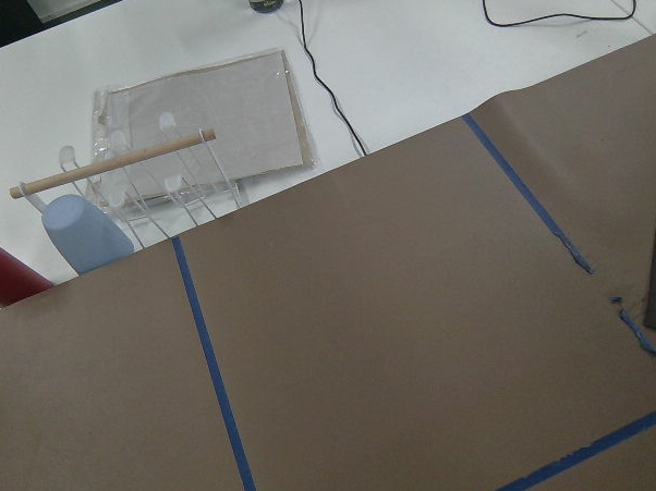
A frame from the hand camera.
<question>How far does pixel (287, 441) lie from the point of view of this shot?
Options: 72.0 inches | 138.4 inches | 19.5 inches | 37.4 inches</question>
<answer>19.5 inches</answer>
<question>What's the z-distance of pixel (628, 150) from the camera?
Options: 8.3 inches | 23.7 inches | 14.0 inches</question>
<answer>23.7 inches</answer>
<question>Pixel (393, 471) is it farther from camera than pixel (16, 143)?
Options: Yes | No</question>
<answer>No</answer>
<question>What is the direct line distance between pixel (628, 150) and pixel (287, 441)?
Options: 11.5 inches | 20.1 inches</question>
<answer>20.1 inches</answer>
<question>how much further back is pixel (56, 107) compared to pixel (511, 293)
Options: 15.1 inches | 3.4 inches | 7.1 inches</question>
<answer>15.1 inches</answer>
